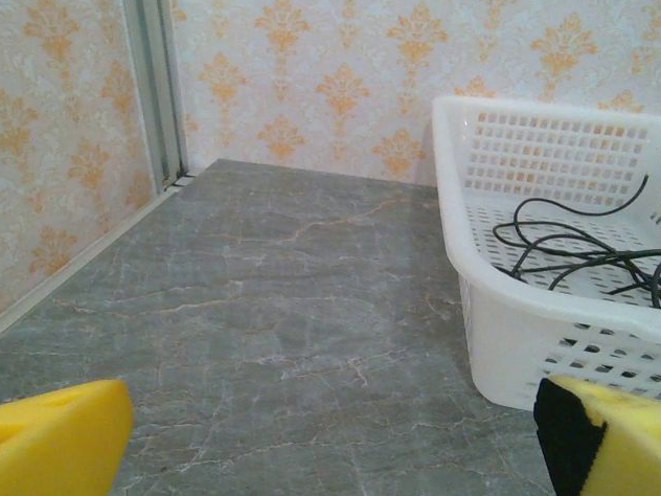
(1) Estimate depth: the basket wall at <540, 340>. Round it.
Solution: 18 cm
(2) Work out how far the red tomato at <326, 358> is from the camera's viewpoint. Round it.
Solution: red tomato not found
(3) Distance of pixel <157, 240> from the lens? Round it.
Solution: 36 cm
